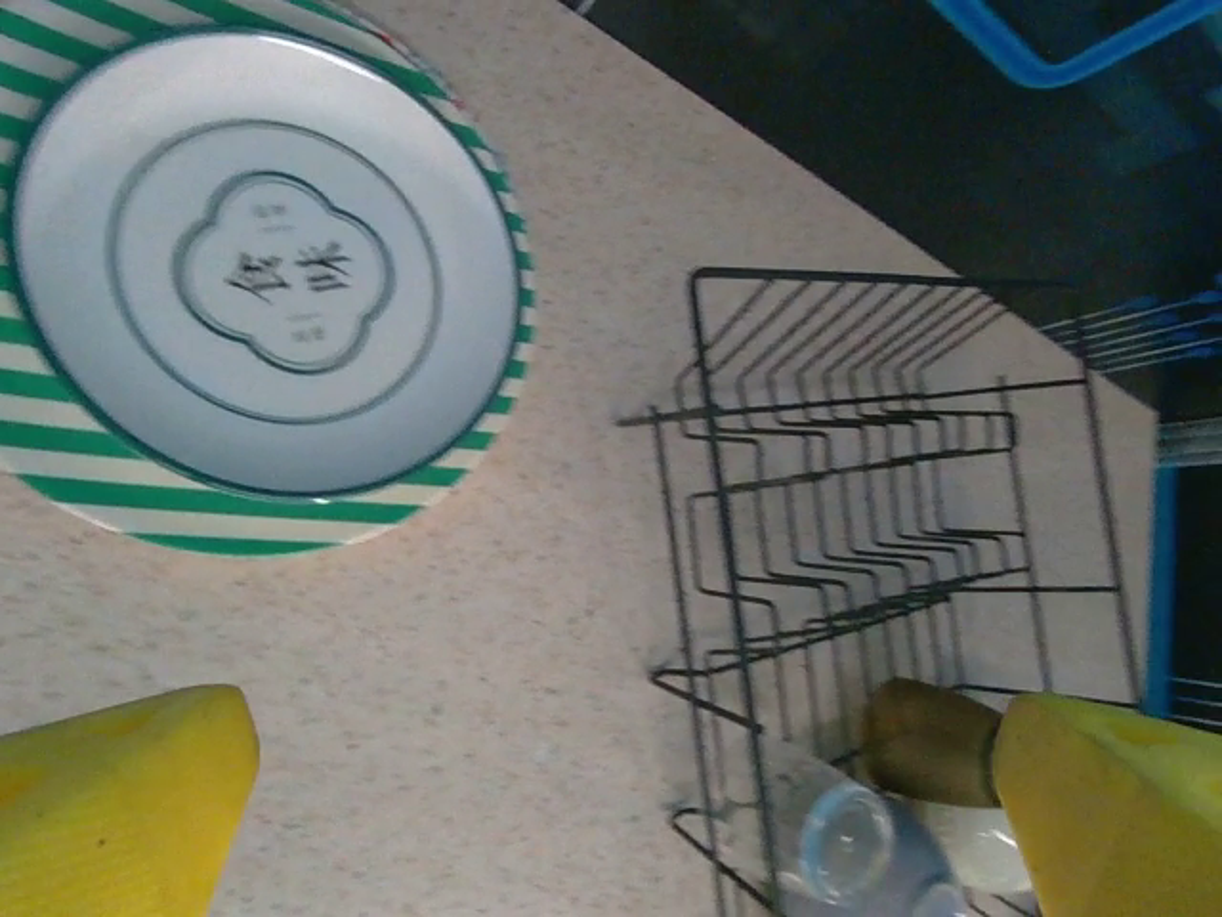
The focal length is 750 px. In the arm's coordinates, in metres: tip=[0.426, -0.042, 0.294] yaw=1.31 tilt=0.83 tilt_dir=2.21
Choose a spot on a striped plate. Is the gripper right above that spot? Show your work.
Striped plate: pixel (58, 447)
Going straight down, the gripper lands at: (267, 611)
Offset right in the image ~ -0.080 m
Offset up in the image ~ 0.063 m
Image right, in the arm's axes = (cos(yaw), sin(yaw)) = (cos(1.31), sin(1.31)) = (0.258, 0.966)
Image up, in the arm's axes = (-sin(yaw), cos(yaw)) = (-0.966, 0.258)
Move = offset right * image right + offset up * image up = -0.080 * (0.258, 0.966) + 0.063 * (-0.966, 0.258) = (-0.081, -0.061) m
Target = tip + move = (0.426, -0.042) + (-0.081, -0.061) = (0.345, -0.103) m
Distance to move = sqrt((-0.081)**2 + (-0.061)**2) = 0.101 m
Lined up (within 0.02 m)? 0.101 >= 0.02, so no
